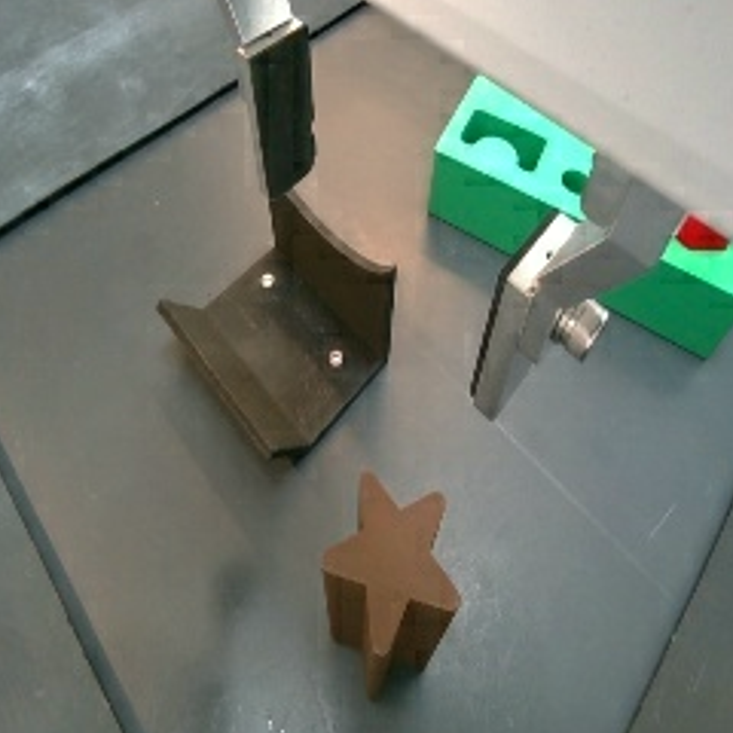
Q: Estimate how far the dark fixture at pixel (282,334) lies from the point at (120,679) in the physical scene. (Unit: inches)
A: 7.3
Q: Which of the point at (120,679) and the dark fixture at pixel (282,334) is at the greater distance from the camera?
A: dark fixture at pixel (282,334)
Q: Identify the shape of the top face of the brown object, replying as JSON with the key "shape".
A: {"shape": "star"}
Q: Let me know the depth of the point at (328,392). (Unit: inches)
A: 12.8
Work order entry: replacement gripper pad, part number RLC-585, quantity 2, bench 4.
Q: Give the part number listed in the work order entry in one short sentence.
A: The part number is RLC-585.
Q: How far into the scene is the point at (477,248), counting from the camera in inches?
A: 15.6
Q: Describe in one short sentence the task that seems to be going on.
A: A robot seems to be sorting shaped pieces into a block with matching cutouts.
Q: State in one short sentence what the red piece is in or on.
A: The red piece is in the green block.
